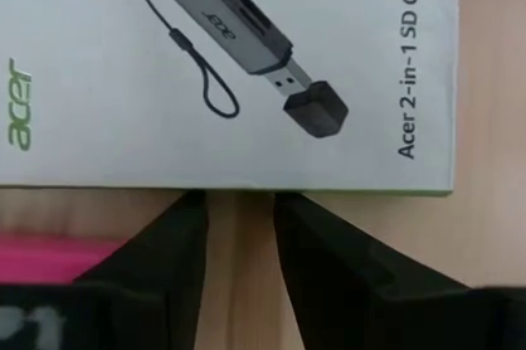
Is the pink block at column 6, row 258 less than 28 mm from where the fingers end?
nope
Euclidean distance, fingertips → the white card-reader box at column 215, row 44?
Around 44 mm, I'd say.
